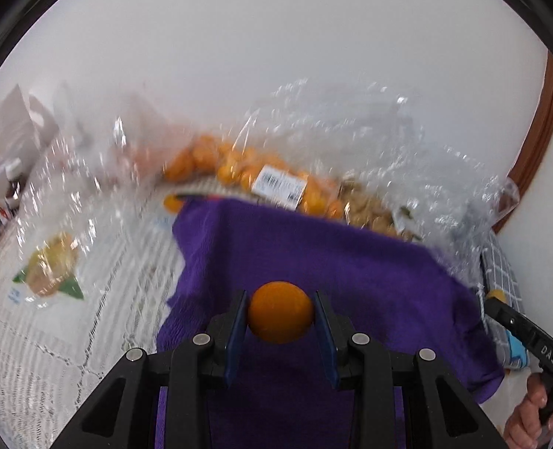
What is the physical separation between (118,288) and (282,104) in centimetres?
27.3

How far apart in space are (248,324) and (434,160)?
0.316 meters

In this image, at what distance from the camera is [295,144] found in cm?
28.6

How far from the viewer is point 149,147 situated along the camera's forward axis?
0.645 ft

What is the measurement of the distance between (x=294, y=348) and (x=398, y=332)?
0.368 ft

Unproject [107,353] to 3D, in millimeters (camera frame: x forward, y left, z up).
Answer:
(100, 112, -82)

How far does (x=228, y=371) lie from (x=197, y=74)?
357 millimetres

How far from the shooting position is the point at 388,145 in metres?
0.291

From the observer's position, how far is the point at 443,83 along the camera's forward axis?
10.68 inches

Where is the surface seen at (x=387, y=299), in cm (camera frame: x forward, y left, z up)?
(20.9, -11.7, -7.8)

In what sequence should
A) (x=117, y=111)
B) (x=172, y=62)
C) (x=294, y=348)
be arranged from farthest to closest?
(x=172, y=62) → (x=117, y=111) → (x=294, y=348)

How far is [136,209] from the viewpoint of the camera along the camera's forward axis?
0.193 metres

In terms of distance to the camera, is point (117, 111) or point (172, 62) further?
point (172, 62)

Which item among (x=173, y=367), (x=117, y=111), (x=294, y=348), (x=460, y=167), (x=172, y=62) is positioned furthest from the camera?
(x=172, y=62)

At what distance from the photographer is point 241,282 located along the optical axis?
0.571 feet

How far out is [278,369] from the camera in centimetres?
13.0

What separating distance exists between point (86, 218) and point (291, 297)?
187mm

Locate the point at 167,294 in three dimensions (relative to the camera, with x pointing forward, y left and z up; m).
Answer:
(0.151, 0.082, -0.052)

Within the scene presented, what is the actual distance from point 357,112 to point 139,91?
0.336 metres

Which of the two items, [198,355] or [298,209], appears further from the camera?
[298,209]

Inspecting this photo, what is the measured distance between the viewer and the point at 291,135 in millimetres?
283

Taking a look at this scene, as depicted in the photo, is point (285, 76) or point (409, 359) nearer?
point (409, 359)

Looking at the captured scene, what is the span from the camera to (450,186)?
256mm
